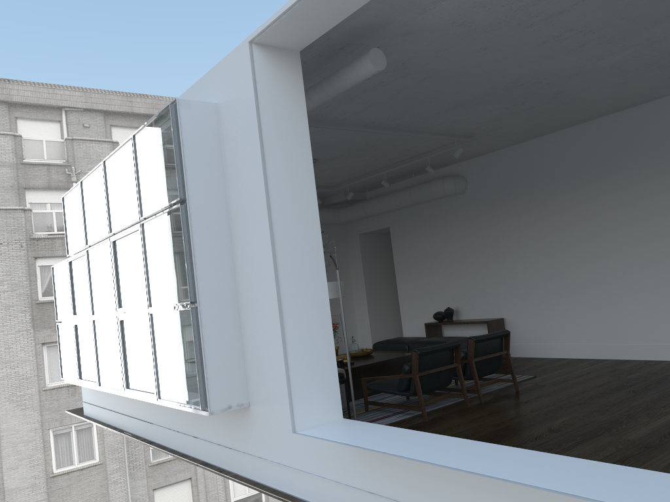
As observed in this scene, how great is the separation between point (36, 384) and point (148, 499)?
407 centimetres

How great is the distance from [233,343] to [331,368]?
1177 millimetres

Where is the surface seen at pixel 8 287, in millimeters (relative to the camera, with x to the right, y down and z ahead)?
(-7572, 841, 13444)

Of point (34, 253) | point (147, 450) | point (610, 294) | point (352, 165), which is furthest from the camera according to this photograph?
point (147, 450)

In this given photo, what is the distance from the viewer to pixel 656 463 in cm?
375

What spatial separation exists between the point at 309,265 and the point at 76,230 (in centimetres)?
2290

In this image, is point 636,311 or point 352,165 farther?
point 352,165

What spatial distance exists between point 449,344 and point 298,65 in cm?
341

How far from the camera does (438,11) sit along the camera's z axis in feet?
13.4

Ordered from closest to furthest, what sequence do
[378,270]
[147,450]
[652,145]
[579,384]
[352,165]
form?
[579,384] < [652,145] < [352,165] < [378,270] < [147,450]

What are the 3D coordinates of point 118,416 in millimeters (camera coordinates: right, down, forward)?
(-2658, 2033, 7111)

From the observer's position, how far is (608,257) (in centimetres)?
775

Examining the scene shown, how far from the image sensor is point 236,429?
181 inches

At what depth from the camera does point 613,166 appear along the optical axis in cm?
763

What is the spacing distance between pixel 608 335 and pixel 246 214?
18.9 ft

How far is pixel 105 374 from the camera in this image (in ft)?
74.7

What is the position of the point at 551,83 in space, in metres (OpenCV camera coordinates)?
(2.25, -1.74, 6.05)

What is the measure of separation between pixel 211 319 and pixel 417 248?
22.1ft

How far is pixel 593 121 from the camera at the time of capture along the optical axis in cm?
782

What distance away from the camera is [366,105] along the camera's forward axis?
602 cm

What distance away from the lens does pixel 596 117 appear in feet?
25.2

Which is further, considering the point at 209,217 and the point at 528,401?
the point at 528,401

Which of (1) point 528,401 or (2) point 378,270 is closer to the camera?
(1) point 528,401
